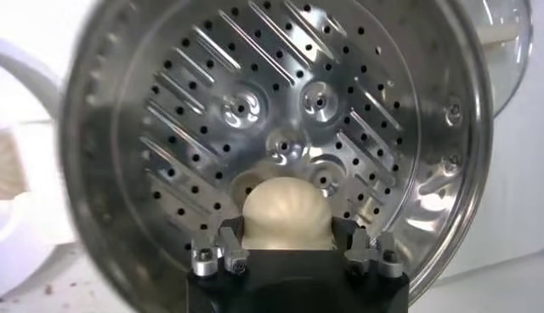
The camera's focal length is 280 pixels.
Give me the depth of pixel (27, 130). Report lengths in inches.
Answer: Pixel (27, 130) appears at a camera distance of 11.6 in.
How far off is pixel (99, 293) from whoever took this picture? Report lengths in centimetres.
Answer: The camera is separated from pixel (99, 293) by 36.4 cm.
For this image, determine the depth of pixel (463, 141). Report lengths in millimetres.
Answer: The depth of pixel (463, 141) is 225 mm.
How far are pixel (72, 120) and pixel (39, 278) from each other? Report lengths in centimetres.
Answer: A straight line from pixel (72, 120) to pixel (39, 278) would be 29.1 cm long.
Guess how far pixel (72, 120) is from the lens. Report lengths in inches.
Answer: Relative to the camera, pixel (72, 120) sits at a depth of 6.9 in.
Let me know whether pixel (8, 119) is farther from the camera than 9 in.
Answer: yep
